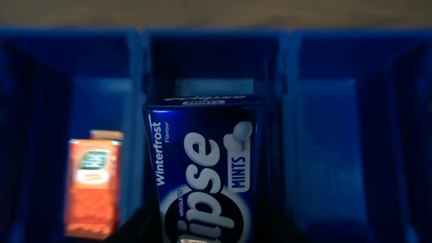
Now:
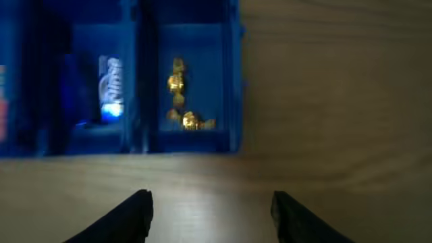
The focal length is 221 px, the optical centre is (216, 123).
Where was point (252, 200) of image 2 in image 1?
out of view
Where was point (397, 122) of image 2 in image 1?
out of view
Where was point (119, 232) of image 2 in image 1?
on the gripper
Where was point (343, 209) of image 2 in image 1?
out of view
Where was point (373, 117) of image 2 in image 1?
out of view
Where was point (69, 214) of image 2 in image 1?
out of view
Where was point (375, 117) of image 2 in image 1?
out of view
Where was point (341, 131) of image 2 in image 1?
out of view
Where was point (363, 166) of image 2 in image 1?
out of view
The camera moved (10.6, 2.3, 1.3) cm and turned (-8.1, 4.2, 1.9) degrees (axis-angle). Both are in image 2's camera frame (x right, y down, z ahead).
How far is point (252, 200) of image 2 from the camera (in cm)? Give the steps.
Same point in image 1: out of view, so can't triangulate
Depth ≈ 24.5 cm
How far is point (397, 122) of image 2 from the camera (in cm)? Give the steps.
Same point in image 1: out of view, so can't triangulate
Depth ≈ 25.3 cm
